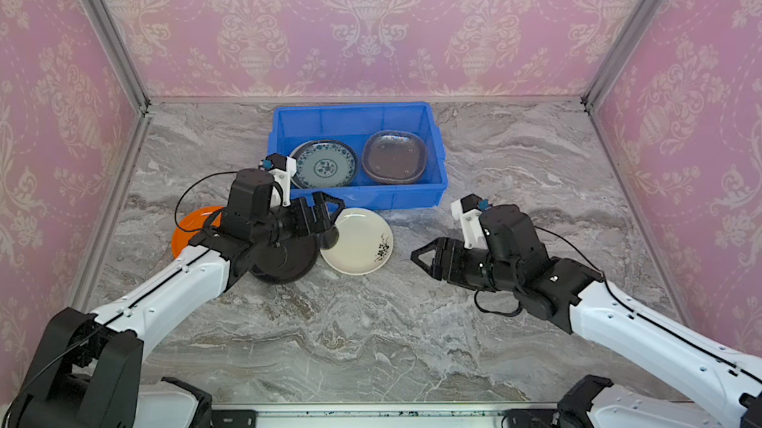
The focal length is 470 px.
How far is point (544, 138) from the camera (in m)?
1.156
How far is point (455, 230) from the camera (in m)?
0.996
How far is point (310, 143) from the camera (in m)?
1.105
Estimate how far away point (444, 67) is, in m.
1.192
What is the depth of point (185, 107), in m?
1.232
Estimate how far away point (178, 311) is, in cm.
54.4
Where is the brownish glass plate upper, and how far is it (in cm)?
(393, 156), 110.0 cm
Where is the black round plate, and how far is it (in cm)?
(284, 258), 77.0 cm
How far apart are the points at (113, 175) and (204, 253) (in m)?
0.674
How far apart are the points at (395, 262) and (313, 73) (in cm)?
52.7
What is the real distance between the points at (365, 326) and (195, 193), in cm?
47.7
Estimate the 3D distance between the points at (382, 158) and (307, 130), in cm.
19.6
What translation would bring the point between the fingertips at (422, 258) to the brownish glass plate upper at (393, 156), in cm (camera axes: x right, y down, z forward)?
-2.0, -17.2, 27.9
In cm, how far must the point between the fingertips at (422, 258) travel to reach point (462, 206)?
11.9
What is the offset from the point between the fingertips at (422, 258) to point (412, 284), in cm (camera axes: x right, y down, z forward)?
-0.3, 7.4, 9.6
